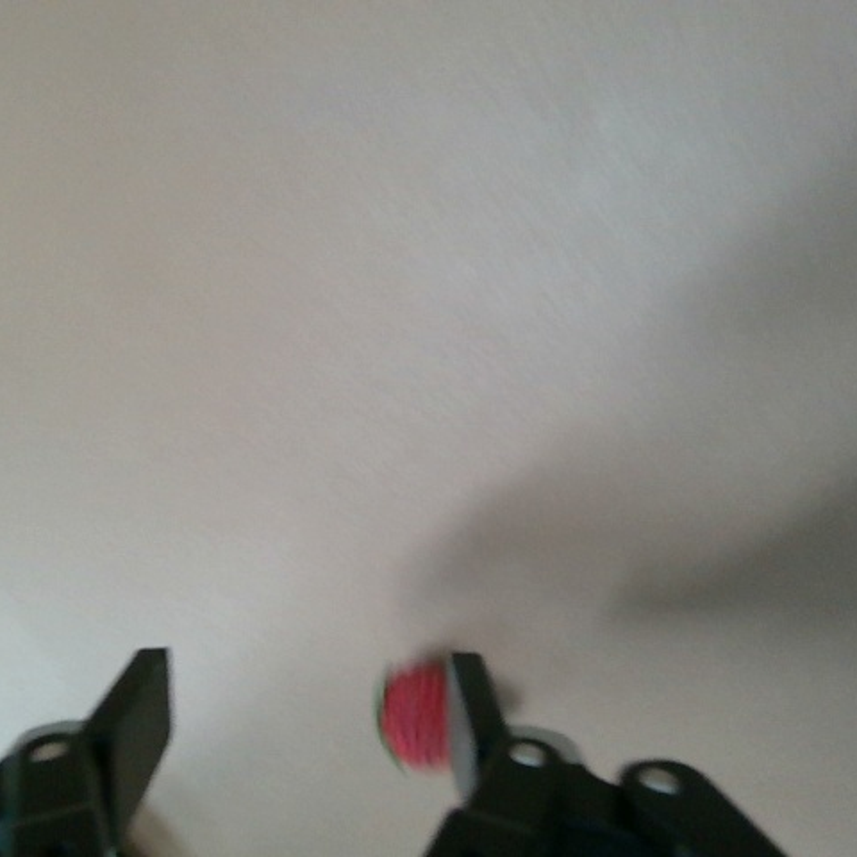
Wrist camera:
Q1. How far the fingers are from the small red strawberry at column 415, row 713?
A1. Something like 7.4cm.

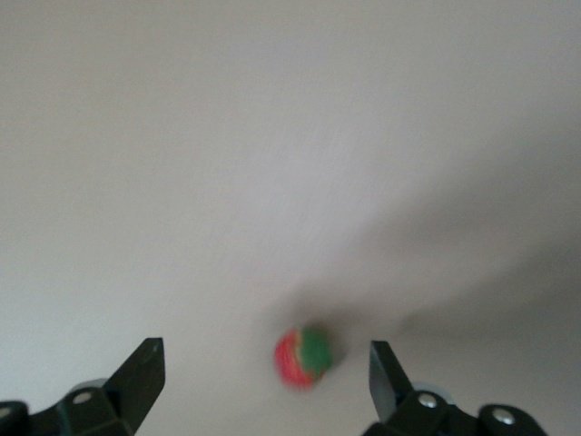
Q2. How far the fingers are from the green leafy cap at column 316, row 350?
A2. Something like 4.8cm.

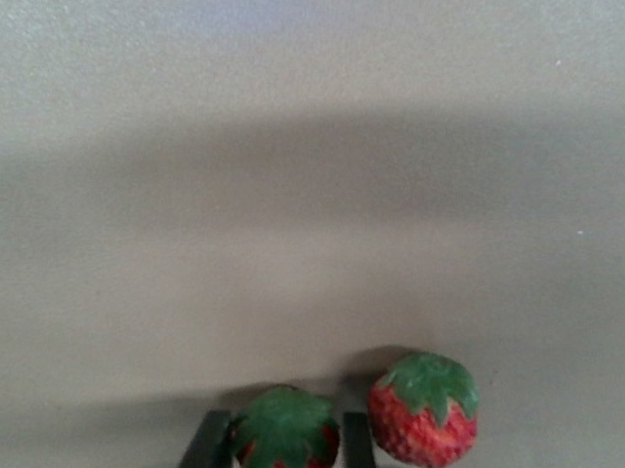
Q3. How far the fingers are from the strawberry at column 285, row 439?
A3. Something like 2.1cm.

